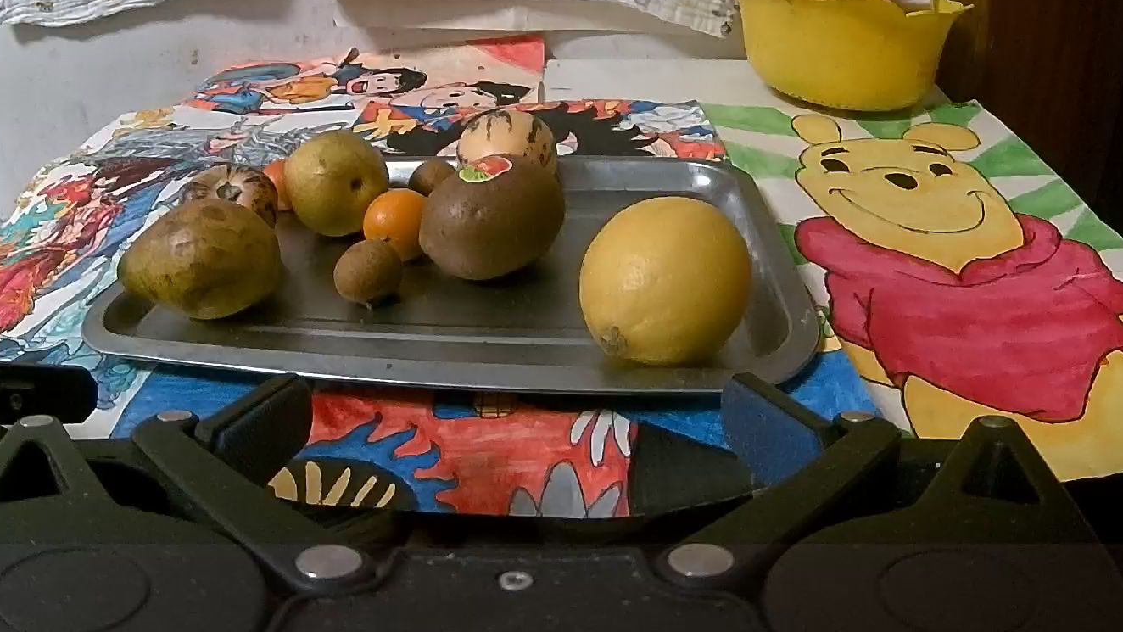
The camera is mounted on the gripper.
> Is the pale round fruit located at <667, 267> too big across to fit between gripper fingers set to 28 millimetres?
yep
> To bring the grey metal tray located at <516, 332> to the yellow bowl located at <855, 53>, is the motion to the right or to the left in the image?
right
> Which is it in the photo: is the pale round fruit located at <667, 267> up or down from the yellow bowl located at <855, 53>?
down
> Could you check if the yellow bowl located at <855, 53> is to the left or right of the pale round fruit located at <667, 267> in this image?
right
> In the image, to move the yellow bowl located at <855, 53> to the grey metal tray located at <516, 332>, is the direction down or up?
down
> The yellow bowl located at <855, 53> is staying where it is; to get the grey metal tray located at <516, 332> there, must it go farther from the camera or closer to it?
farther
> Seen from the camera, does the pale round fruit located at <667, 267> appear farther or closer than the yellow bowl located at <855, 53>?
closer
